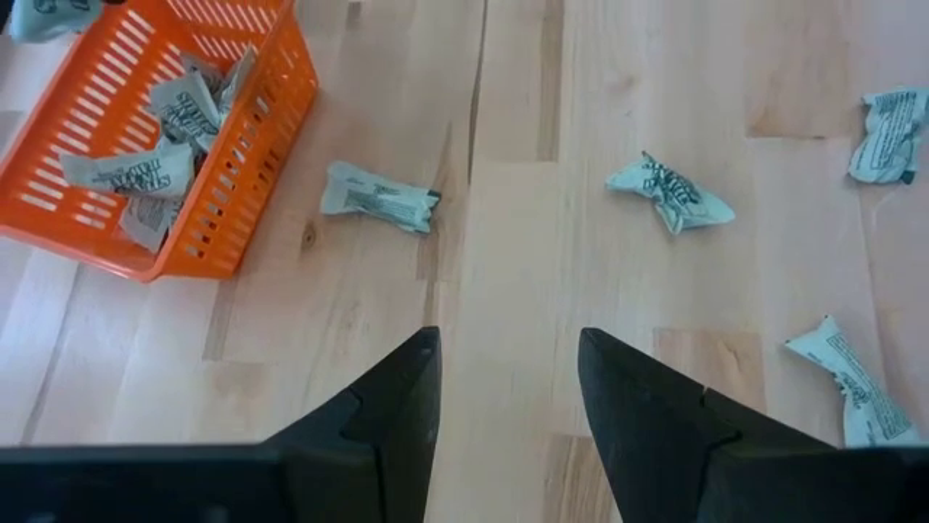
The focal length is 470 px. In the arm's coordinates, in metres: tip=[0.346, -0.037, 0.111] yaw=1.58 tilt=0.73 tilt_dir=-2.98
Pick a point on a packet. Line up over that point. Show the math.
Packet: pixel (363, 191)
Spot straight below the gripper: (526, 396)
Gap right in the image: about -0.077 m
Gap up in the image: about 0.102 m
Image right, in the arm's axes = (cos(yaw), sin(yaw)) = (cos(1.58), sin(1.58)) = (-0.009, 1.000)
Image up, in the arm's axes = (-sin(yaw), cos(yaw)) = (-1.000, -0.009)
Move = gap right * image right + gap up * image up = -0.077 * (-0.009, 1.000) + 0.102 * (-1.000, -0.009) = (-0.101, -0.078) m
Target = tip + move = (0.346, -0.037) + (-0.101, -0.078) = (0.245, -0.115) m
Distance to move = sqrt((-0.101)^2 + (-0.078)^2) = 0.128 m
Lined up to begin with (within 0.02 m)? 0.128 >= 0.02, so no
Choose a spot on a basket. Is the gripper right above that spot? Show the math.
Basket: pixel (92, 121)
Spot straight below the gripper: (526, 396)
Gap right in the image: about -0.222 m
Gap up in the image: about 0.142 m
Image right, in the arm's axes = (cos(yaw), sin(yaw)) = (cos(1.58), sin(1.58)) = (-0.009, 1.000)
Image up, in the arm's axes = (-sin(yaw), cos(yaw)) = (-1.000, -0.009)
Move = gap right * image right + gap up * image up = -0.222 * (-0.009, 1.000) + 0.142 * (-1.000, -0.009) = (-0.140, -0.223) m
Target = tip + move = (0.346, -0.037) + (-0.140, -0.223) = (0.206, -0.260) m
Distance to move = sqrt((-0.140)^2 + (-0.223)^2) = 0.263 m
Lined up (within 0.02 m)? 0.263 >= 0.02, so no
